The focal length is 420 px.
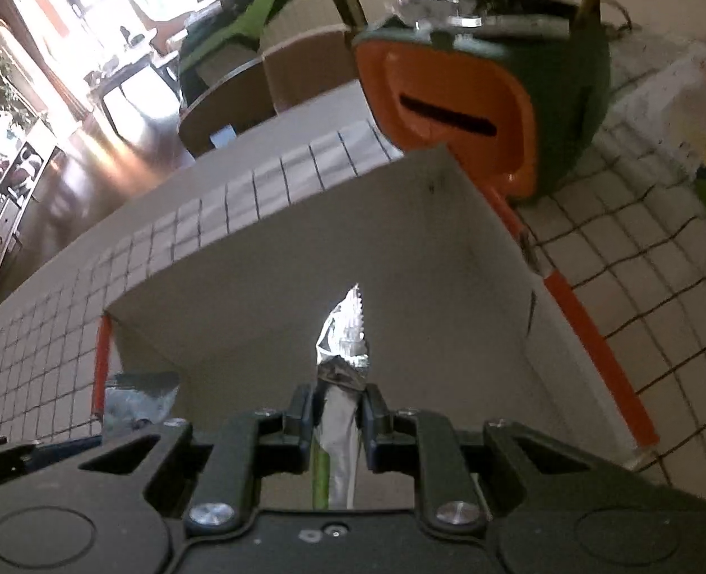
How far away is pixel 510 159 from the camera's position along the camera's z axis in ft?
0.94

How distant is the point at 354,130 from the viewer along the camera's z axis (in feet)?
1.58

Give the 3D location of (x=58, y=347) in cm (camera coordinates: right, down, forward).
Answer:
(-39.6, 7.9, 45.6)

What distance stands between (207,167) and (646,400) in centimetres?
57.8

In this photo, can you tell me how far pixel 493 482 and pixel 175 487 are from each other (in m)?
0.06

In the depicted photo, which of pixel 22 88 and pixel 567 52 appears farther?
pixel 22 88

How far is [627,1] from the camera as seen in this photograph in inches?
17.64

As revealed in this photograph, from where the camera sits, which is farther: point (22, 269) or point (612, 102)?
point (22, 269)

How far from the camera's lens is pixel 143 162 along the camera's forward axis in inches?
97.07

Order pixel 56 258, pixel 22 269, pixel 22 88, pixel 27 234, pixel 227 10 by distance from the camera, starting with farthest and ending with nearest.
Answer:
1. pixel 22 88
2. pixel 27 234
3. pixel 22 269
4. pixel 227 10
5. pixel 56 258

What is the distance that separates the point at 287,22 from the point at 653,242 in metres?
1.73

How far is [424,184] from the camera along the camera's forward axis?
11.31 inches

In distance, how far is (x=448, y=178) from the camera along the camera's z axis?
0.939 feet

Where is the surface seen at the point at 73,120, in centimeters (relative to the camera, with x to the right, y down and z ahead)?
(-307.8, -186.3, 359.8)

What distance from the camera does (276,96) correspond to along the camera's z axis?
70.4 cm

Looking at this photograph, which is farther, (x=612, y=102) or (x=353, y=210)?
(x=612, y=102)

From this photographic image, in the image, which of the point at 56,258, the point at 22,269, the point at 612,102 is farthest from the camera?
the point at 22,269

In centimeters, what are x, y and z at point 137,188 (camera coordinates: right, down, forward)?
(-132.5, -61.5, 228.2)

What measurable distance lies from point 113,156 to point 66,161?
1.02 meters

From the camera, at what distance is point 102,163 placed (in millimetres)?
2773

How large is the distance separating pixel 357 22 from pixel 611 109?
5.597ft

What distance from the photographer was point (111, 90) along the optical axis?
2.69 m

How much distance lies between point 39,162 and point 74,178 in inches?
28.31
